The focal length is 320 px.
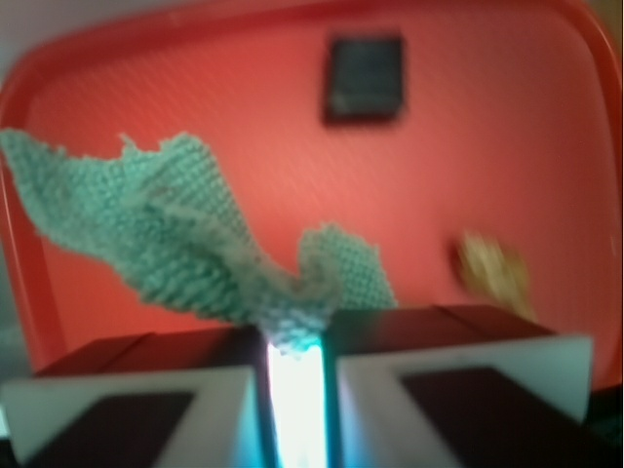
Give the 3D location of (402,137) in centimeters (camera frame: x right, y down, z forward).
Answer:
(6.1, -5.9, 18.5)

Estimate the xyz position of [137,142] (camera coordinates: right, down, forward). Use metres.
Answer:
(-0.095, -0.057, 0.189)

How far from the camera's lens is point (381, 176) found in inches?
7.36

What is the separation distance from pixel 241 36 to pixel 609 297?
28.4 centimetres

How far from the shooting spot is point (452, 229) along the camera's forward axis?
188mm

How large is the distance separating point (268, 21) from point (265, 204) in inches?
4.14

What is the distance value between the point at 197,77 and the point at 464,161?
0.164 metres

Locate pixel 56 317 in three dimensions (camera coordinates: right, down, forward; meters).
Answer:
(-0.157, 0.051, 0.199)

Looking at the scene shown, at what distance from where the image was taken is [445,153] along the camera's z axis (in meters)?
0.185

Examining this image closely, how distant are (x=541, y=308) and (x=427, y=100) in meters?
0.146

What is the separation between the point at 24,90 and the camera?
0.603ft

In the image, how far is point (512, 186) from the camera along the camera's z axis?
186mm

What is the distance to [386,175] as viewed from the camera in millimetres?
187

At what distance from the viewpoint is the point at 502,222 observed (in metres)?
0.188

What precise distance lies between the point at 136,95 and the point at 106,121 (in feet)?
0.081

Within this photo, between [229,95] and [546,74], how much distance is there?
0.192 meters

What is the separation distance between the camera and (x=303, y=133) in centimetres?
18.6

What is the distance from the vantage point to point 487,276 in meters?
0.170
